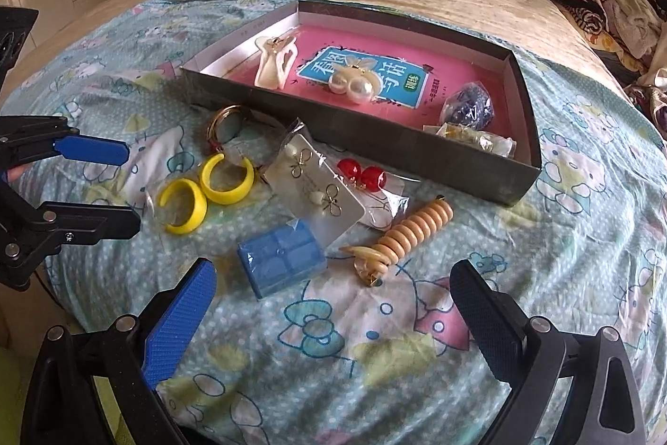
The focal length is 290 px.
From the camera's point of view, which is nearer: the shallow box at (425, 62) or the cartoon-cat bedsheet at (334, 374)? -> the cartoon-cat bedsheet
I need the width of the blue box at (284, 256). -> 0.041 meters
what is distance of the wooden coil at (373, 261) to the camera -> 0.159 meters
